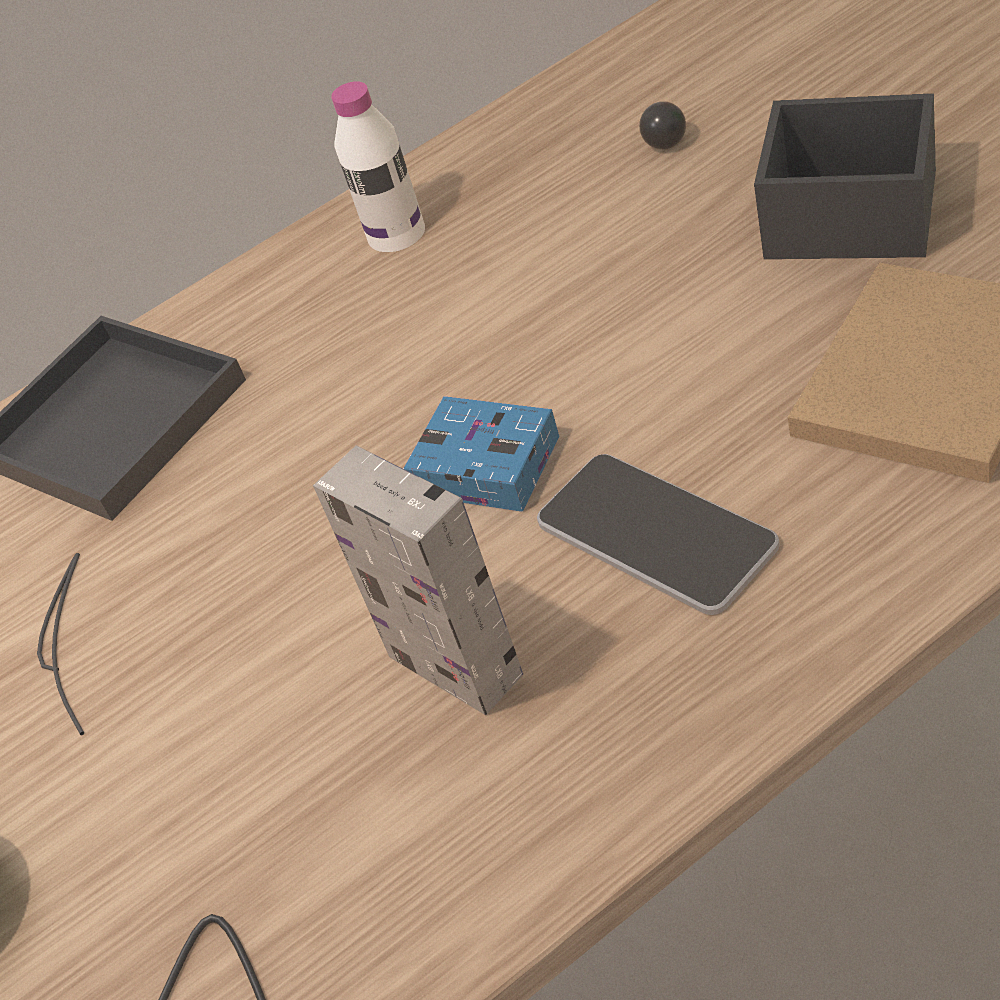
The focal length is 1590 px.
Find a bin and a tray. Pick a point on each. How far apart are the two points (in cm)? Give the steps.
Bin: pixel (847, 201), depth ≈ 117.3 cm
Tray: pixel (111, 414), depth ≈ 127.6 cm
Gap across the image ≈ 59.0 cm
Depth gap = 127.6 - 117.3 = 10.3 cm
Straight-line distance = sqrt(gap across the image^2 + depth gap^2) = sqrt(59.0^2 + 10.3^2) = 59.9 cm
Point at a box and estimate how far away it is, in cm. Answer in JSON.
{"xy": [912, 375], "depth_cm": 108.5}
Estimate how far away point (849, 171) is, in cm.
127.3
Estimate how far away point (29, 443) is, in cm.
127.4
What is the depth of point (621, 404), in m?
1.158
